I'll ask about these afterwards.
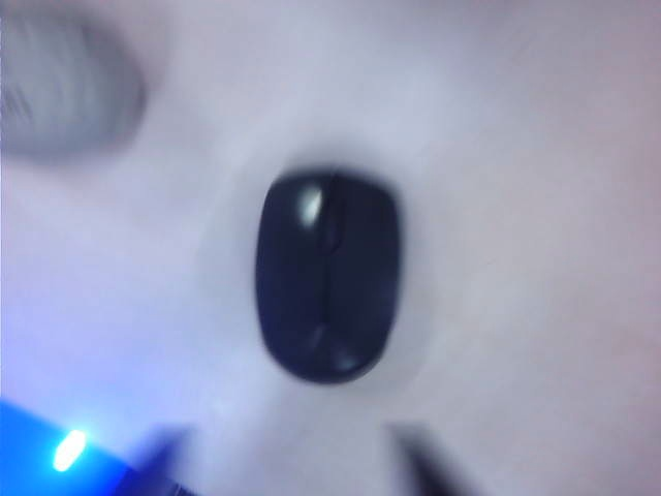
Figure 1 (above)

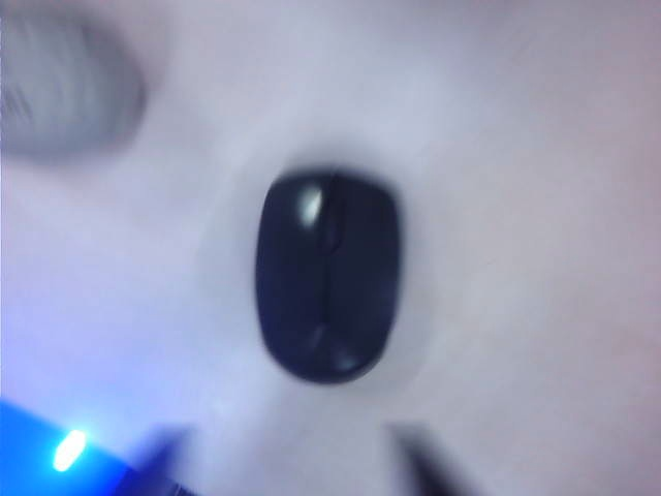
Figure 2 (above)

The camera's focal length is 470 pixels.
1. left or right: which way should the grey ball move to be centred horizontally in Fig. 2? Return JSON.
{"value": "right"}
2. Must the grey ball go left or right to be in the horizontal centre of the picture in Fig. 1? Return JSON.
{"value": "right"}
